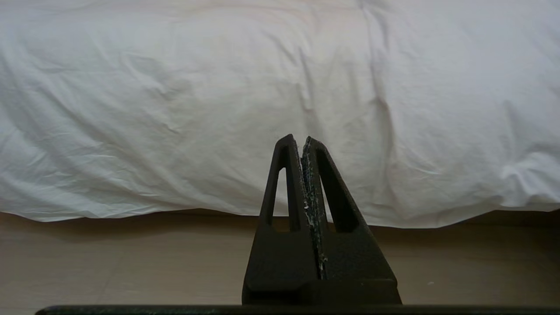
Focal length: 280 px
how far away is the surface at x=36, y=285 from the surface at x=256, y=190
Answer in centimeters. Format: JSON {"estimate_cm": 66.2}
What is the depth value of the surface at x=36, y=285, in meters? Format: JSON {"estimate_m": 0.740}
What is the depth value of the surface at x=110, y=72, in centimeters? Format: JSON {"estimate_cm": 56.8}
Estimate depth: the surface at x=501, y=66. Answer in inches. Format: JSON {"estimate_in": 18.6}
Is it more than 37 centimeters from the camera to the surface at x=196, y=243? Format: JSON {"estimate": true}
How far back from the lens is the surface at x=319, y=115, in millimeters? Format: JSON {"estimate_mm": 561}
